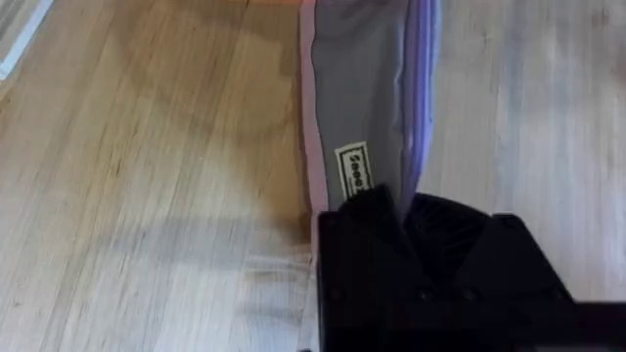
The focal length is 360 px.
The distance from the camera to the surface at (25, 331) is 223 mm.
Comparing the surface at (245, 65) and the surface at (118, 331), the smaller distance from the camera belongs to the surface at (118, 331).
Seen from the camera, the surface at (477, 88) lies at a depth of 316 mm.
The 3D distance between the surface at (25, 331) and the surface at (118, 331) comes to 55 mm.
The direct distance between the surface at (45, 159) and the surface at (477, 88) works out to 346 mm.
The surface at (283, 113) lies at roughly 282 mm from the camera.
Measured in 3D, the distance from the surface at (283, 113) to the surface at (245, 65) is 50 mm.
